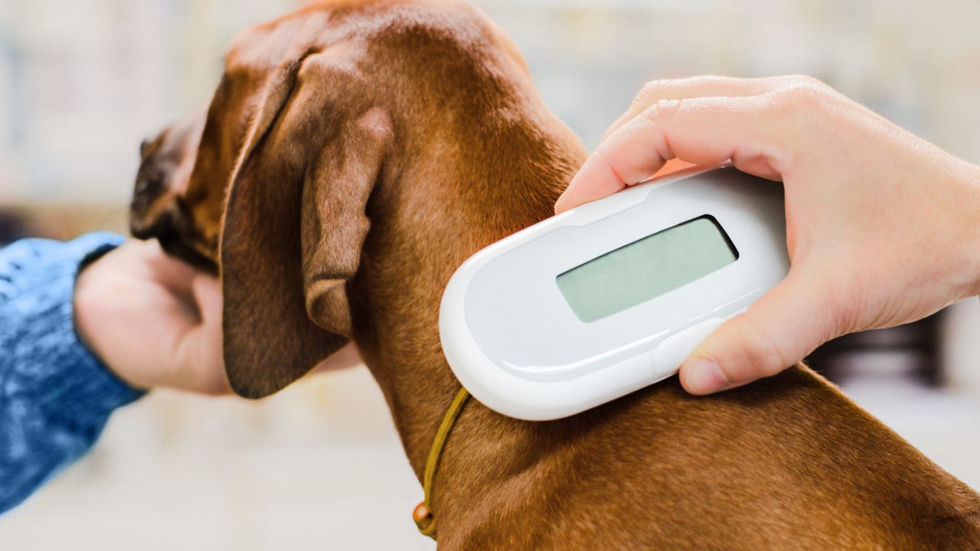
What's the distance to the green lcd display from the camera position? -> In camera coordinates, the green lcd display has a depth of 43.9cm.
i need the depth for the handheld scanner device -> The handheld scanner device appears at a camera distance of 43.6cm.
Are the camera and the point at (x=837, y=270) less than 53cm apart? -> yes
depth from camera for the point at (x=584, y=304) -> Along the camera's viewing axis, the point at (x=584, y=304) is 43.4cm out.
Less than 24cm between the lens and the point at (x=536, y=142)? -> no
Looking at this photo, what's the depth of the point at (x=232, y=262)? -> The scene depth at the point at (x=232, y=262) is 48.0cm.
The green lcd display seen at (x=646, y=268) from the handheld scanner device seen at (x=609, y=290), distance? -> The direct distance between the green lcd display seen at (x=646, y=268) and the handheld scanner device seen at (x=609, y=290) works out to 1.6cm.
